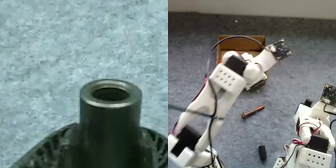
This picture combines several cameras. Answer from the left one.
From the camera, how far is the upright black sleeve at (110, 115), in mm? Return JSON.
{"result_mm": 110}
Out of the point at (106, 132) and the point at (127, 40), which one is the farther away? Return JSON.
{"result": "point at (127, 40)"}
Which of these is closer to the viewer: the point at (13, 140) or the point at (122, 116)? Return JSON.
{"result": "point at (122, 116)"}
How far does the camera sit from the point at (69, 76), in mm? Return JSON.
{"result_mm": 213}
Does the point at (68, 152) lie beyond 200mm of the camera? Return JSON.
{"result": false}
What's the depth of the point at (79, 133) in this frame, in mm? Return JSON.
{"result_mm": 118}
